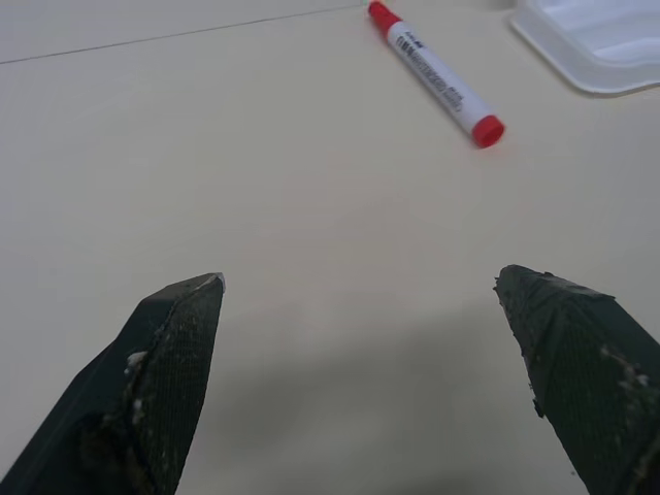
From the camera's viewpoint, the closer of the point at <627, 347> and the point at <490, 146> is the point at <627, 347>.
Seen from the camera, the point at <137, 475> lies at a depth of 6.0 centimetres.
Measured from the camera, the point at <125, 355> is 6.4 centimetres away.
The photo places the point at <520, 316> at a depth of 9.1 centimetres.
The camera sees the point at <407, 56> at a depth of 23.3 centimetres.
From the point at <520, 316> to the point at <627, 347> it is 2.8 centimetres.
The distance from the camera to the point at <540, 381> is 8.3 centimetres.
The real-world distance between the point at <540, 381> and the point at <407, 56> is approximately 20.4 centimetres.
